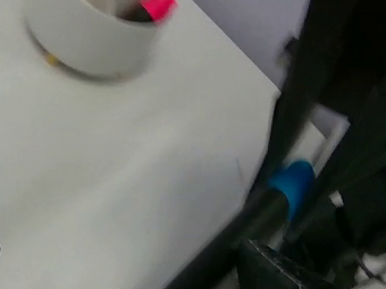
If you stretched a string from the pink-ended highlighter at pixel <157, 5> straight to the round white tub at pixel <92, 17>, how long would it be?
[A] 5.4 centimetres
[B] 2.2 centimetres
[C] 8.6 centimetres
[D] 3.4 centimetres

C

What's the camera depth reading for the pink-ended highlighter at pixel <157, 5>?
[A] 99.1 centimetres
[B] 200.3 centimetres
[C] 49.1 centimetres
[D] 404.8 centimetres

C

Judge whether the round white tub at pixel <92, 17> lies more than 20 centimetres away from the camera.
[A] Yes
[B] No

A

